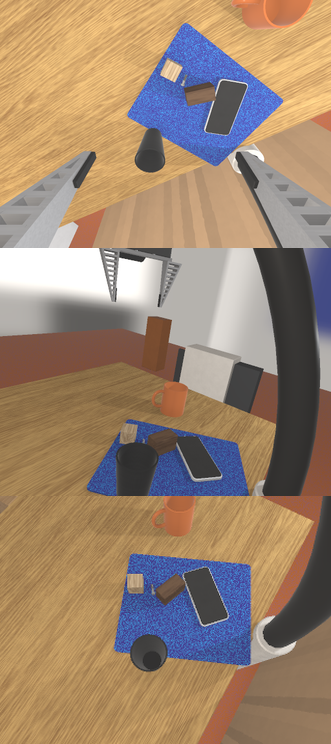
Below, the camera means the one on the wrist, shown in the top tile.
Q: Tell me the distance from the camera to the block located at [199, 93]. Reply in plain English.
A: The distance between the lens and the block located at [199, 93] is 15.1 inches.
Q: Tell me the distance from the camera to the mug located at [274, 12]. Reply in plain English.
A: The distance between the lens and the mug located at [274, 12] is 13.7 inches.
Q: Tell me the distance from the camera to the cup located at [150, 156]. Reply in plain English.
A: The distance between the lens and the cup located at [150, 156] is 17.3 inches.
Q: Tell me the distance from the camera to the bolt located at [184, 80]. Reply in plain English.
A: The distance between the lens and the bolt located at [184, 80] is 15.9 inches.
Q: Tell me the distance from the camera to the cube located at [171, 69]. Reply in plain English.
A: The distance between the lens and the cube located at [171, 69] is 14.4 inches.
